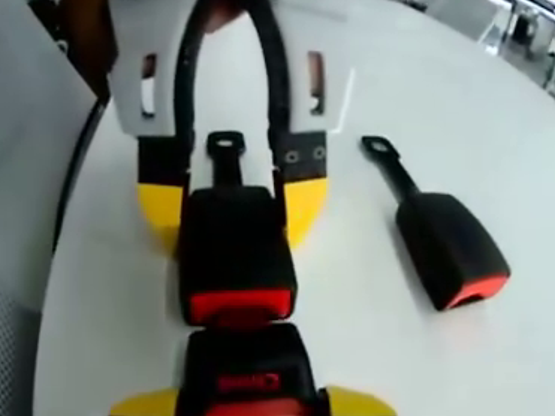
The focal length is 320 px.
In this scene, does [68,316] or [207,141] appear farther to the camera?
[207,141]

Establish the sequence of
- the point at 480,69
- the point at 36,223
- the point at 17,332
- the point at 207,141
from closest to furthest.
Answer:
the point at 17,332
the point at 36,223
the point at 207,141
the point at 480,69

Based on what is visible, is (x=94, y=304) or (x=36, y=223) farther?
(x=36, y=223)

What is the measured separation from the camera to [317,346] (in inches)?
5.33

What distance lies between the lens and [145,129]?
11.7cm

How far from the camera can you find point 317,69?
0.12 m

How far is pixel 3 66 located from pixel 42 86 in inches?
1.90

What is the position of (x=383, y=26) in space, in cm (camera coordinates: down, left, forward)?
(-47.8, -28.5, 69.2)

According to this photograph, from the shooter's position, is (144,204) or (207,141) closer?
(144,204)

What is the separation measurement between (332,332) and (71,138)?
260mm

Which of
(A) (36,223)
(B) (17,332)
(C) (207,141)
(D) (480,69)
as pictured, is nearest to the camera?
(B) (17,332)

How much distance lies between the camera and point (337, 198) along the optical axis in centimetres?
20.5

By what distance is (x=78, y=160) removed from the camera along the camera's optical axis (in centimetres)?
22.2

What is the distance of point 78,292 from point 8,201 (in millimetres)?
88

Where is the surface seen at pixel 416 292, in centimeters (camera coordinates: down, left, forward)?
(4.5, -8.0, 16.1)

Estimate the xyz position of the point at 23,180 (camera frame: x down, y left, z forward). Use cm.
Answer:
(-2.6, 17.6, 16.8)

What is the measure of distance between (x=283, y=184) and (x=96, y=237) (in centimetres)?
11.4

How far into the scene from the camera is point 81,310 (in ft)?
0.43

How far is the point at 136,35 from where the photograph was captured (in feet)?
0.32

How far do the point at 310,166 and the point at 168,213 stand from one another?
0.07 metres

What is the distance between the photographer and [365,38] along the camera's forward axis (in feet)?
1.78

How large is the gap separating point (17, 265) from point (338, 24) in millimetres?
216

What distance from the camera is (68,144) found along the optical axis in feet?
0.75
